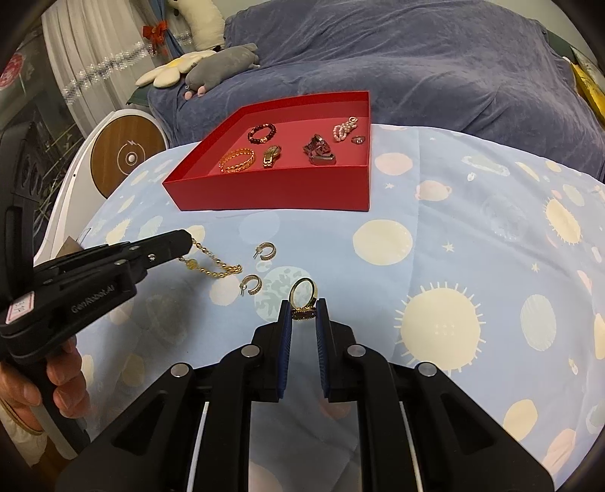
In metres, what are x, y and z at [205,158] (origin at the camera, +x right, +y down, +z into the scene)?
(-0.147, -0.132, 0.312)

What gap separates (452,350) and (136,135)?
4.243ft

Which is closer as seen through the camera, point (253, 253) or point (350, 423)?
point (350, 423)

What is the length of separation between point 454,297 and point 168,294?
251 millimetres

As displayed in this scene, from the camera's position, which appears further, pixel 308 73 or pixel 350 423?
pixel 308 73

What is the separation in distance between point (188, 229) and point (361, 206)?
0.195 m

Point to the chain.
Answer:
(214, 267)

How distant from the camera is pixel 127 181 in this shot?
448 millimetres

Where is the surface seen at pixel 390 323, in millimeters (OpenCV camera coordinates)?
(59, 52, 143)

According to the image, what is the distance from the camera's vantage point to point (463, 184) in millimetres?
198

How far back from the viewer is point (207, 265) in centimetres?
21.0

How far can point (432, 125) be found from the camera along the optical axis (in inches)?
23.16

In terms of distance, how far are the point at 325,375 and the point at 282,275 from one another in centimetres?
12.1

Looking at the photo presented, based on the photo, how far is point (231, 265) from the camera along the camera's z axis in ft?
0.669

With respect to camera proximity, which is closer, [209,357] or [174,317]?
[209,357]

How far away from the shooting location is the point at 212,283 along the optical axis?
7.72 inches

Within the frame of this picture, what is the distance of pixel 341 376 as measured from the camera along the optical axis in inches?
2.66

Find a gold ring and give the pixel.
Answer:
(303, 299)

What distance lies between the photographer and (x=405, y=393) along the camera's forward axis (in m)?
0.061
